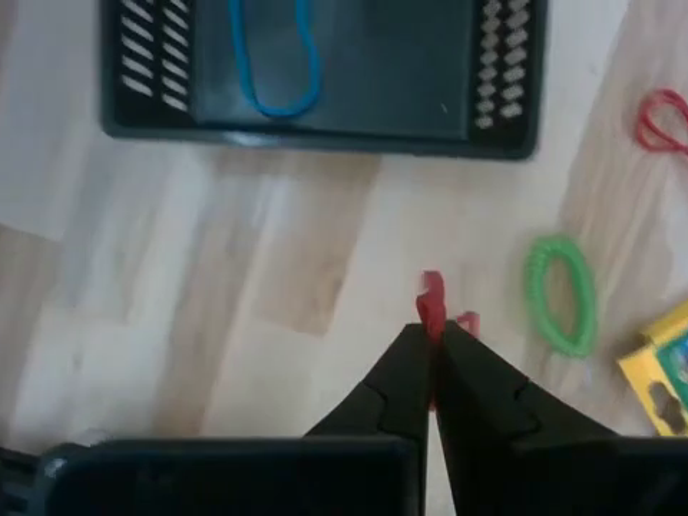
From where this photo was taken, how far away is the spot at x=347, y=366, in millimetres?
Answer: 228 millimetres
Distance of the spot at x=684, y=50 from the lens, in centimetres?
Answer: 20.6 centimetres
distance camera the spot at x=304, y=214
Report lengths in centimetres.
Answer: 22.3 centimetres
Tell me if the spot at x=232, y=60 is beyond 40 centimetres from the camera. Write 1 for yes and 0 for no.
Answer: 0
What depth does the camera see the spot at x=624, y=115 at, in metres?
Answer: 0.210 metres
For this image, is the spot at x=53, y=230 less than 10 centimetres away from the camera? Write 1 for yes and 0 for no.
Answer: 0
